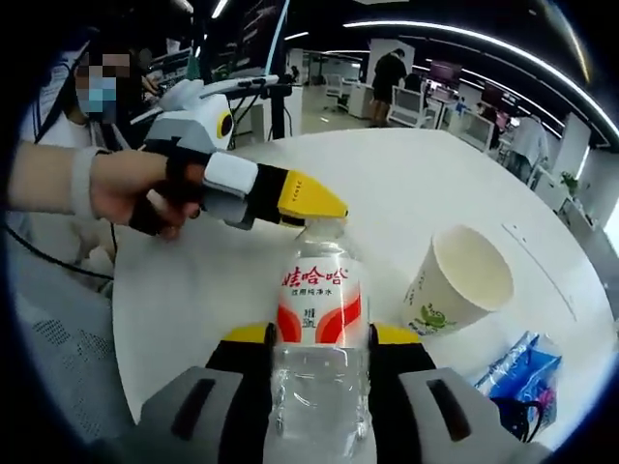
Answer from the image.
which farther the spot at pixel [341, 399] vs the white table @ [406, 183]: the white table @ [406, 183]
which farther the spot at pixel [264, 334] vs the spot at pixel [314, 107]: the spot at pixel [314, 107]
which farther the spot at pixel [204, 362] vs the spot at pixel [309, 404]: the spot at pixel [204, 362]
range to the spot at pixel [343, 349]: 8 cm
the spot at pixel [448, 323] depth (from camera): 10 cm
